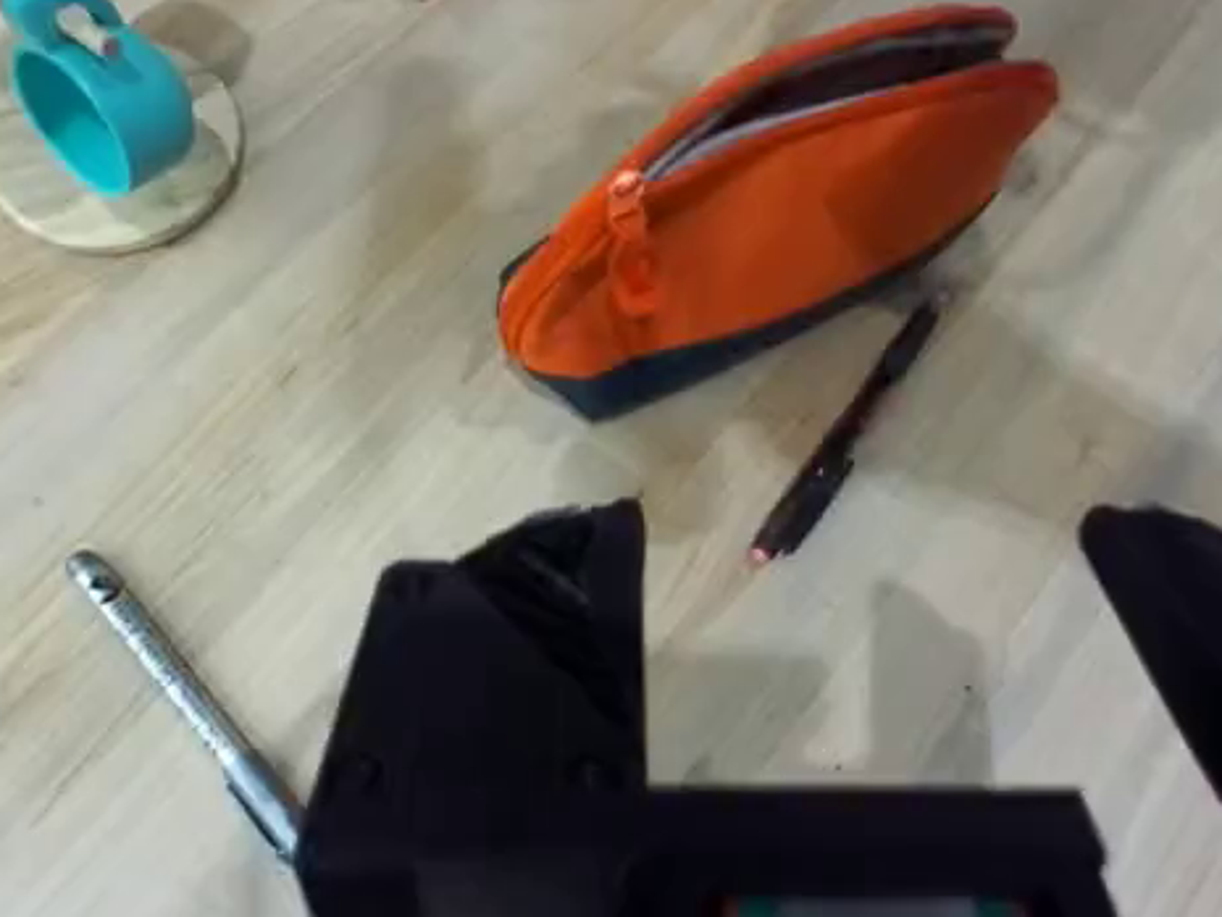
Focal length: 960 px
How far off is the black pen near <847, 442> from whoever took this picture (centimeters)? Approximately 38.3cm.
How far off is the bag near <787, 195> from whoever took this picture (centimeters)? Approximately 33.0cm.
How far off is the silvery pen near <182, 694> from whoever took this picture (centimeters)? Approximately 33.7cm.
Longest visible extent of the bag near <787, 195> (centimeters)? 21.9cm.
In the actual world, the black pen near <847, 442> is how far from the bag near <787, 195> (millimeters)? Roughly 104mm in a straight line.
